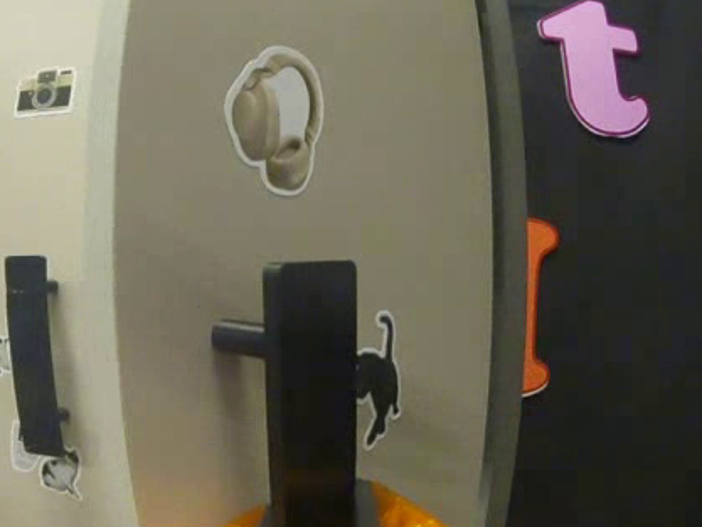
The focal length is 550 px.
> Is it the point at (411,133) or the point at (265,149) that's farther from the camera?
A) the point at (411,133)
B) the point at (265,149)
A) the point at (411,133)
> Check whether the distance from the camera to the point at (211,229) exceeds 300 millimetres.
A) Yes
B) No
B) No
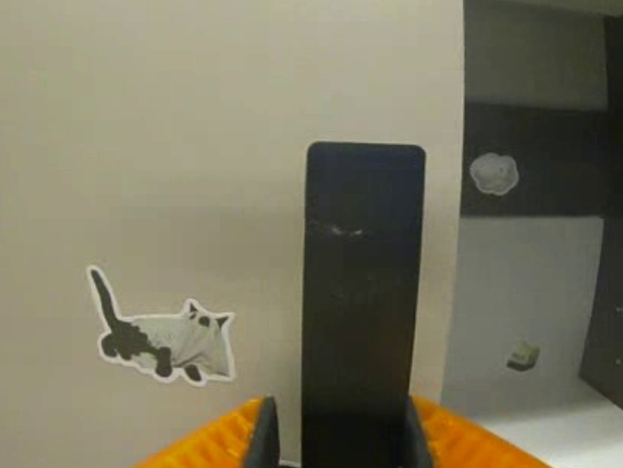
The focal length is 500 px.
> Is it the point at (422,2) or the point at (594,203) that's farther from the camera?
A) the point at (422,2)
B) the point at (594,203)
B) the point at (594,203)
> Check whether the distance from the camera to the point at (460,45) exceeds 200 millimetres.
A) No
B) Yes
A) No
